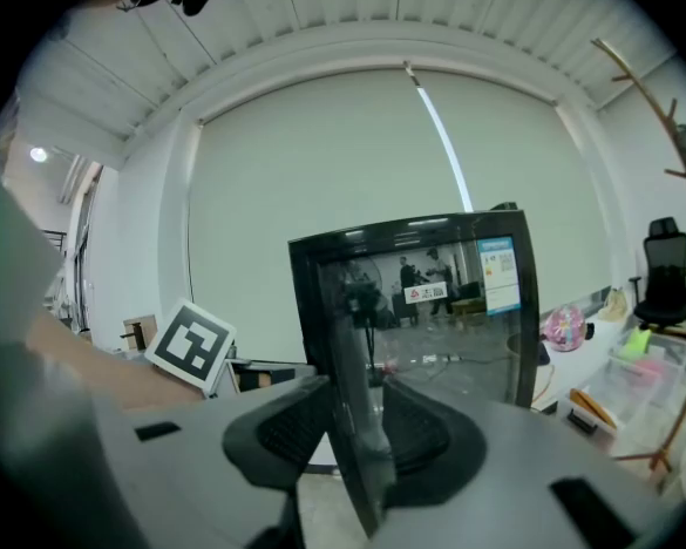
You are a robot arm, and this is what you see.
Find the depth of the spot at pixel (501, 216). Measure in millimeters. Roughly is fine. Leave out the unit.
206

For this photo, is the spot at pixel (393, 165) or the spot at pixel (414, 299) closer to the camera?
spot at pixel (414, 299)

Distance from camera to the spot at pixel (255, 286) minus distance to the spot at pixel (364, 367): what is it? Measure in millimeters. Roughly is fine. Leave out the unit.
724

